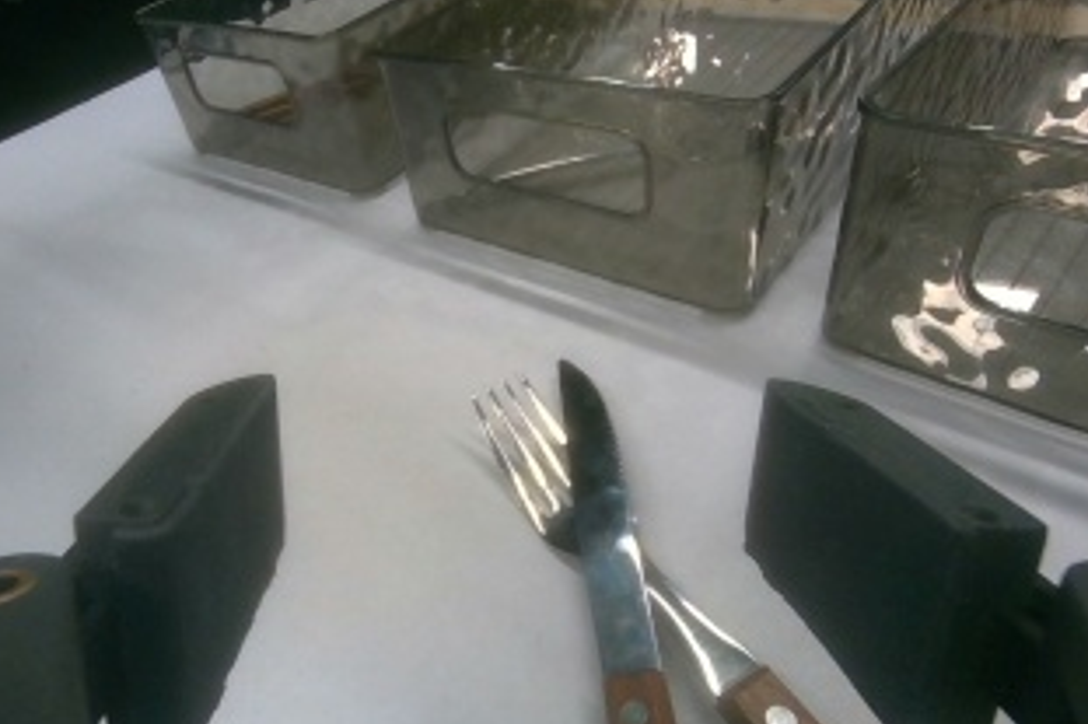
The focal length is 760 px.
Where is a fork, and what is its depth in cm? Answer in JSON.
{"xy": [512, 431], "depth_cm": 23.6}
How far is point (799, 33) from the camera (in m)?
0.411
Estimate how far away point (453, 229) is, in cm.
31.9
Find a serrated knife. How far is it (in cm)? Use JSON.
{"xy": [606, 540], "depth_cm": 19.1}
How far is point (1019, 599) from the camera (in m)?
0.068
